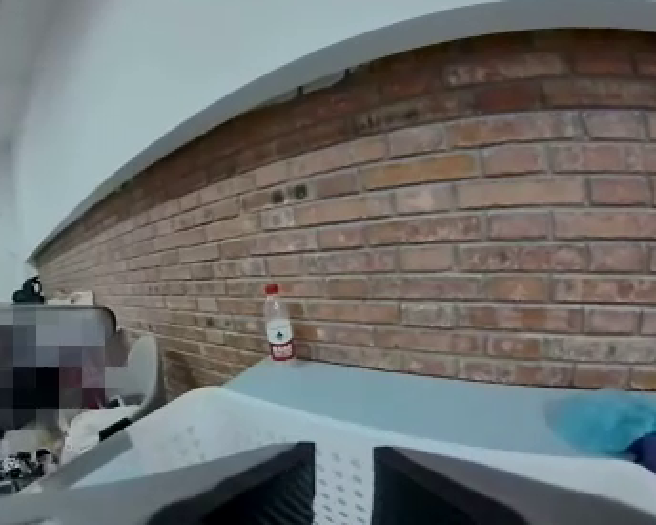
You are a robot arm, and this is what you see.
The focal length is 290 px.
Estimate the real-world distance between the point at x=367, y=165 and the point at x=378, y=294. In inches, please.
about 11.1 inches
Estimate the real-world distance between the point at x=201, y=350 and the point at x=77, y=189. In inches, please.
about 40.0 inches
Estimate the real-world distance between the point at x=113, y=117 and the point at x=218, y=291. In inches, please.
about 29.4 inches
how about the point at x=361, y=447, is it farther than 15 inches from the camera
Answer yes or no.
no
